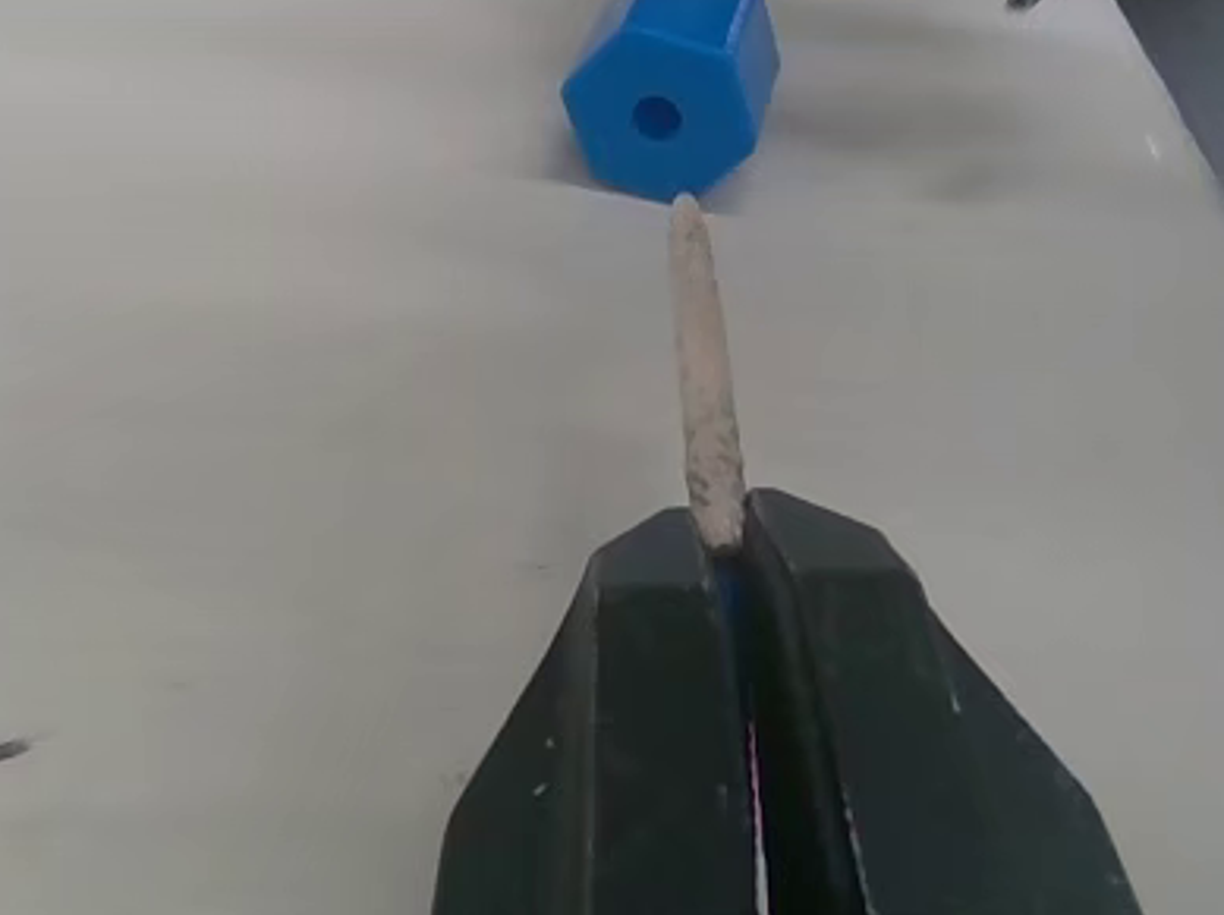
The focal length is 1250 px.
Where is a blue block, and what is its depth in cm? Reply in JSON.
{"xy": [671, 83], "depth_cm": 18.6}
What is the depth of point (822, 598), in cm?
7.5
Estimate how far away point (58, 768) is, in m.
0.114
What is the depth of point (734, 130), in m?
0.189
